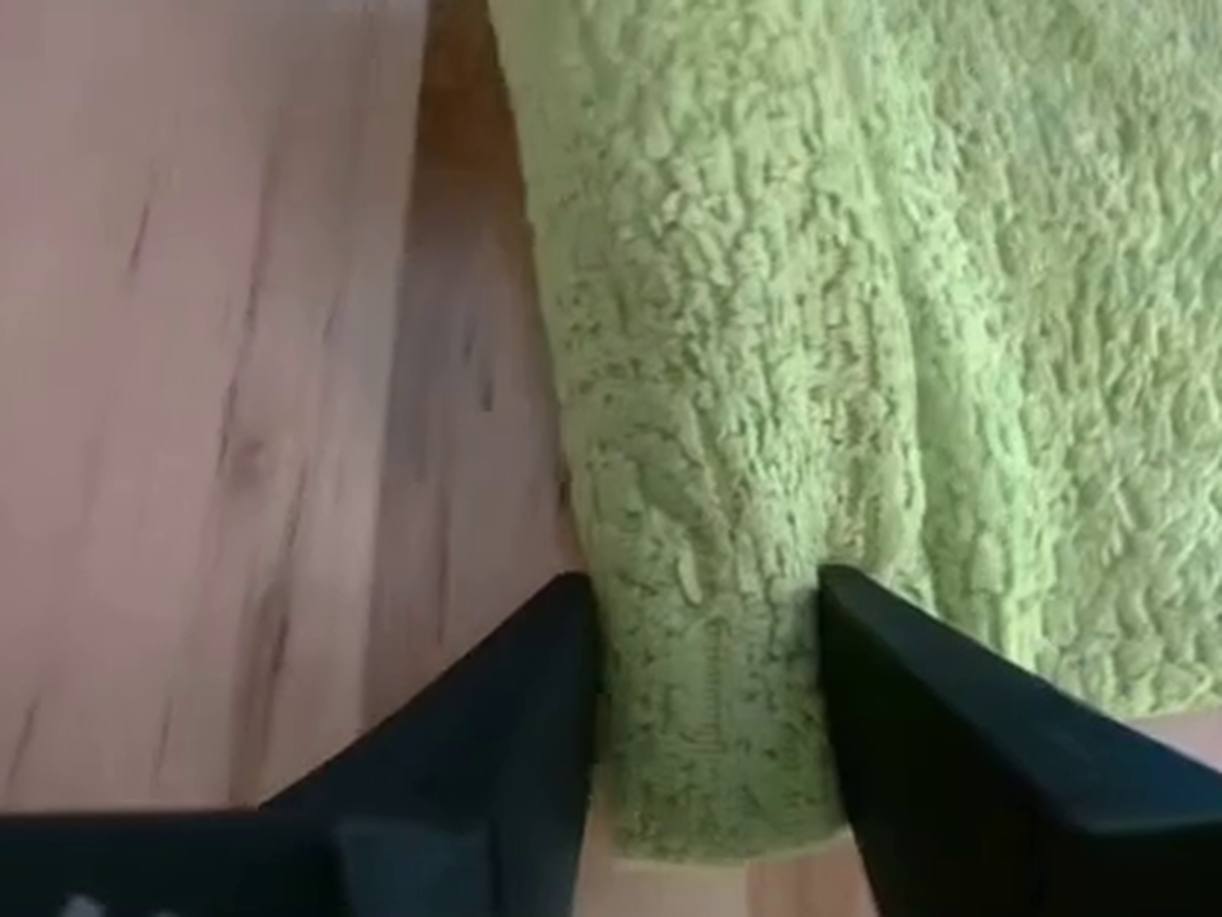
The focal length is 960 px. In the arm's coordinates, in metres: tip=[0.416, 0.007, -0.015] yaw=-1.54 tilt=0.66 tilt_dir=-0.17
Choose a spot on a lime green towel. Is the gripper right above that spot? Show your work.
Lime green towel: at (1017, 327)
Going straight down, the gripper lands at: (717, 613)
Offset right in the picture ≈ 0.036 m
Offset up in the picture ≈ 0.034 m
Picture right, in the arm's axes = (cos(yaw), sin(yaw)) = (cos(-1.54), sin(-1.54)) = (0.031, -1.000)
Picture up, in the arm's axes = (-sin(yaw), cos(yaw)) = (1.000, 0.031)
Move = offset right × picture right + offset up × picture up = 0.036 × (0.031, -1.000) + 0.034 × (1.000, 0.031) = (0.035, -0.035) m
Target = tip + move = (0.416, 0.007) + (0.035, -0.035) = (0.451, -0.028) m
Distance to move = √(0.035² + (-0.035)²) = 0.049 m
Lined up (within 0.02 m)? 0.049 ≥ 0.02, so no
